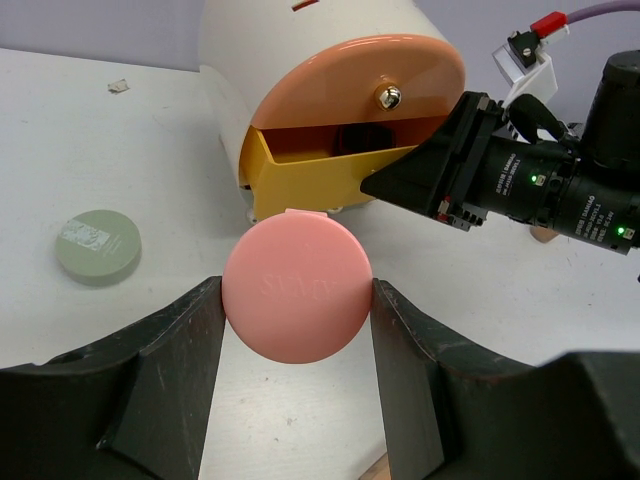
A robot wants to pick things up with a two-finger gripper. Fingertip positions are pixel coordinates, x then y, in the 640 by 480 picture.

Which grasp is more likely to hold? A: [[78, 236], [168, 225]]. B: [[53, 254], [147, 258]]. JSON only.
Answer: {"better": "B", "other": "finger_hits_object"}

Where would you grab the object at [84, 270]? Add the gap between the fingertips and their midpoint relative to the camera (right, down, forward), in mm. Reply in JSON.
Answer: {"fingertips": [[54, 267], [146, 238]], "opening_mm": 90, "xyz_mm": [-216, 9, 402]}

